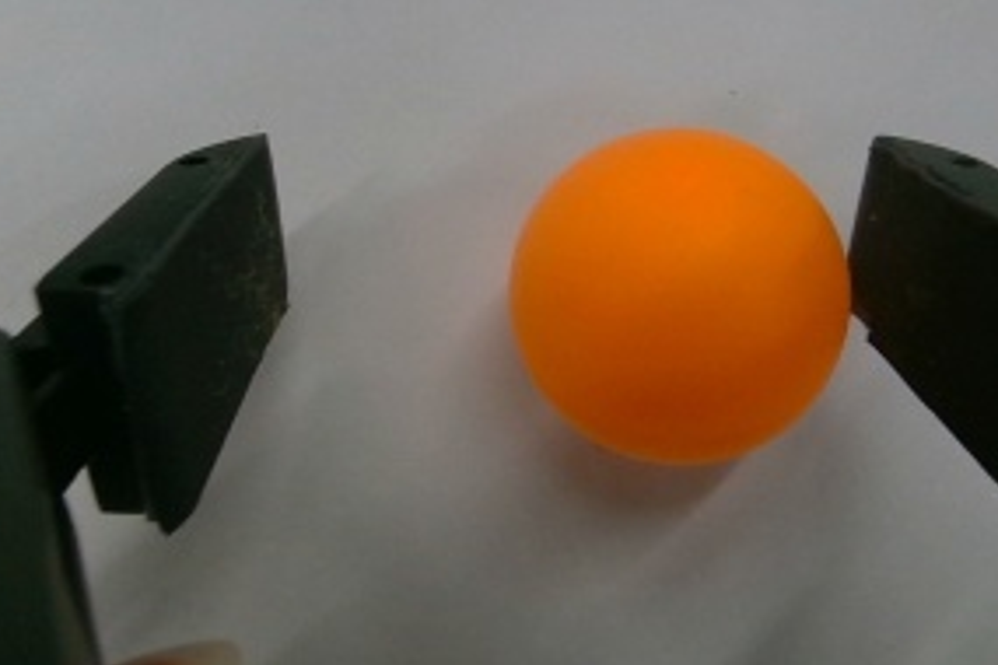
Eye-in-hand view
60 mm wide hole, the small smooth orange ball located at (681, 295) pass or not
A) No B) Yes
B) Yes

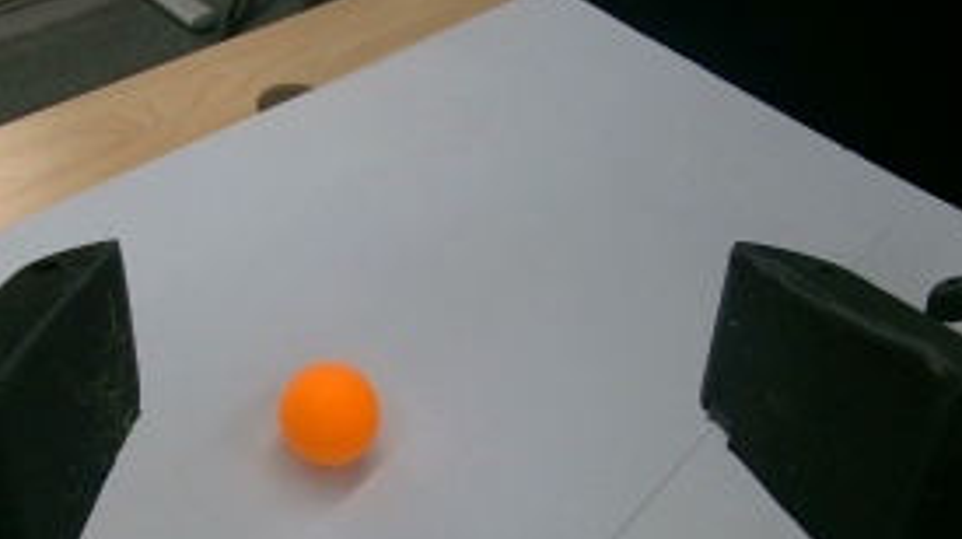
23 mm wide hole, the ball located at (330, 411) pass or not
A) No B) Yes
A) No

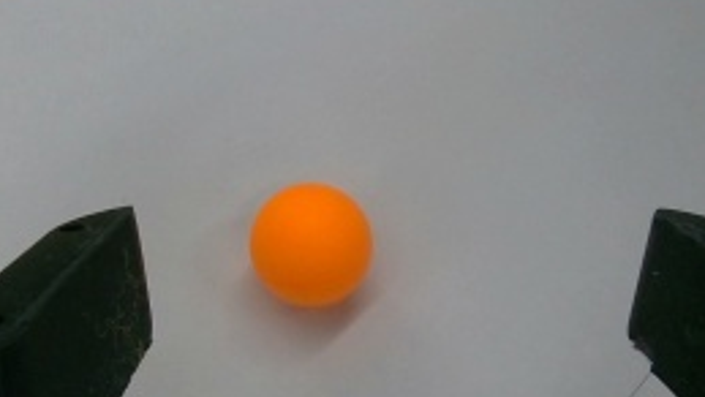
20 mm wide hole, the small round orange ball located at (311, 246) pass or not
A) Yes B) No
B) No

